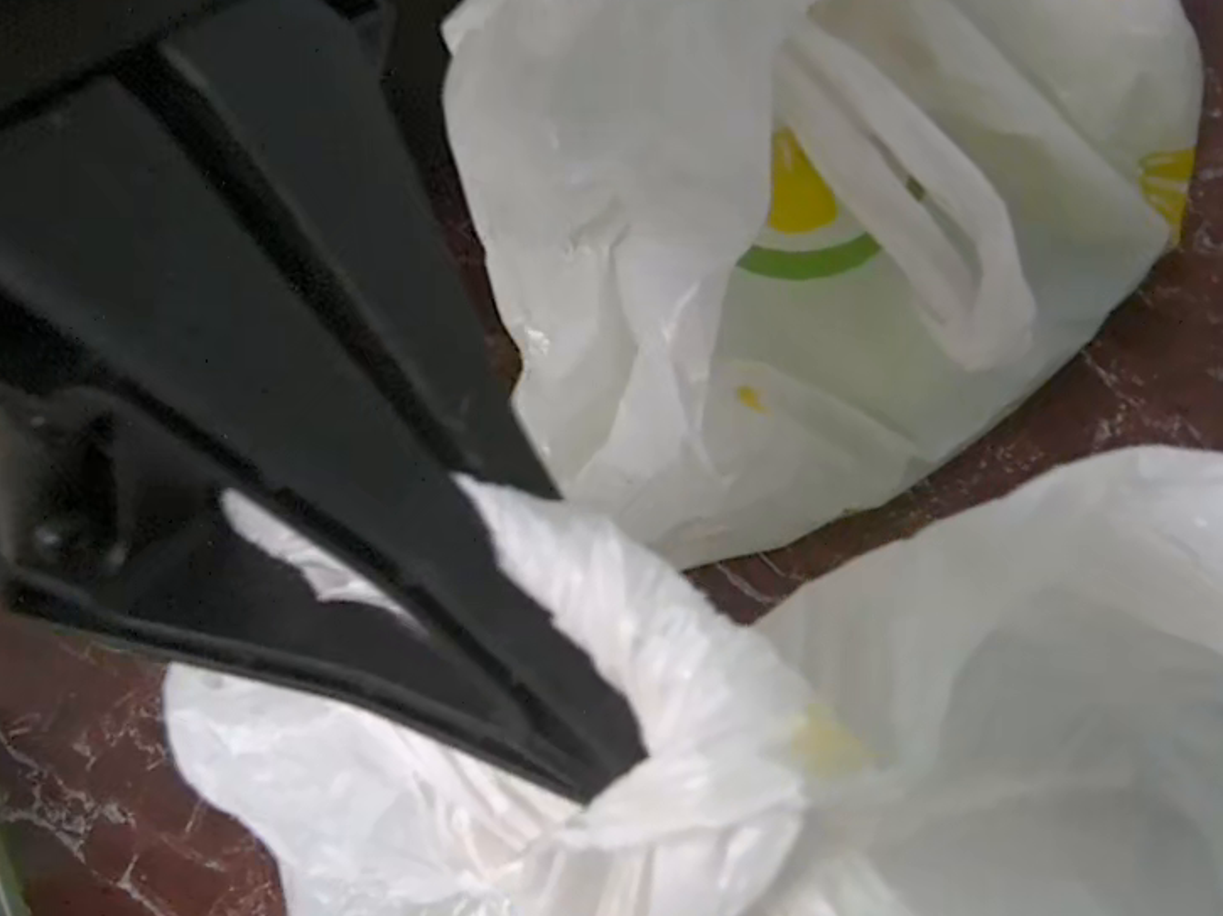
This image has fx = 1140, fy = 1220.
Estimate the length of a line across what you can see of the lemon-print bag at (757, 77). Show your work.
Real size ≈ 21.9 cm
Edges: (450, 48), (1196, 119)
Apparent size = √((1196 - 450)² + (119 - 48)²) = 749 px
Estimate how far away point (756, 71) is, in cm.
27.5
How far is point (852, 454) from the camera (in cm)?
35.8
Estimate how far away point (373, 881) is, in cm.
14.8
